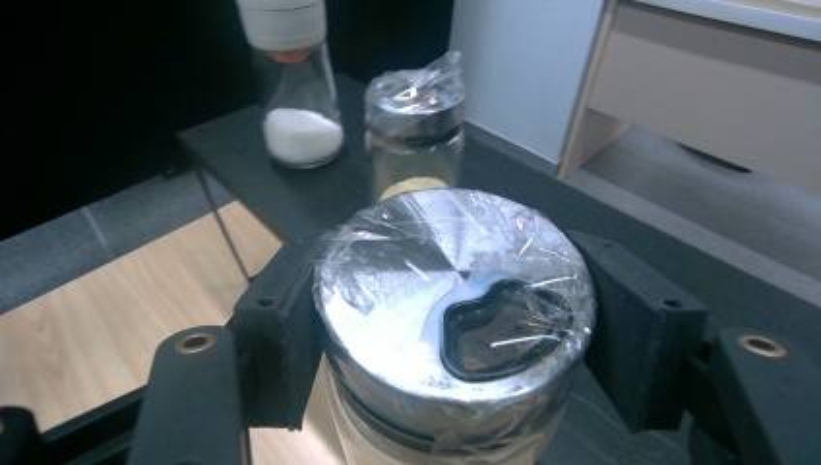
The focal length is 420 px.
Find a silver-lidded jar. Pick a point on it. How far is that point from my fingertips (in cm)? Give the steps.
Where the fingertips would meet: at (443, 258), depth ≈ 11.2 cm
Silver-lidded jar: at (454, 295), depth ≈ 8.3 cm
Forward = object depth - fingertip depth = 8.3 - 11.2 = -2.9 cm
Right of the fingertips ≈ 0.0 cm
Down from the fingertips ≈ 0.6 cm
Straight-line distance = sqrt(forward^2 + right^2 + down^2) = sqrt((-2.9)^2 + 0.0^2 + 0.6^2) = 3.0 cm
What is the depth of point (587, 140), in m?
1.793
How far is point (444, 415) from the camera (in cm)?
7.1
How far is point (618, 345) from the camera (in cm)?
8.3
